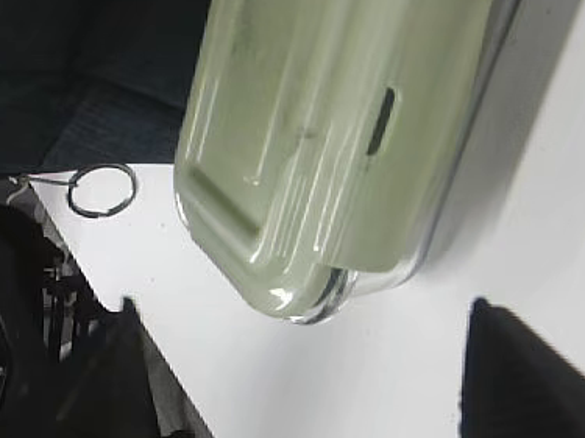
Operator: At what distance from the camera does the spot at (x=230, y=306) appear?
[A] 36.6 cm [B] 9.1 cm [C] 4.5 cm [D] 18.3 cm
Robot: A
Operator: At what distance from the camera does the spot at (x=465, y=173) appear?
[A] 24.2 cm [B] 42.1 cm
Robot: A
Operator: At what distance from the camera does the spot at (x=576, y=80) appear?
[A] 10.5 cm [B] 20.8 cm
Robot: B
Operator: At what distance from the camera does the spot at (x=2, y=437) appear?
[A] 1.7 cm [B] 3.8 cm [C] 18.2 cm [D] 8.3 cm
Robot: D
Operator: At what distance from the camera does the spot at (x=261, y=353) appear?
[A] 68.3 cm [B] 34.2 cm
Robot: B
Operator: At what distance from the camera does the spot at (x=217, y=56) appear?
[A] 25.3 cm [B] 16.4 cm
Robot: A
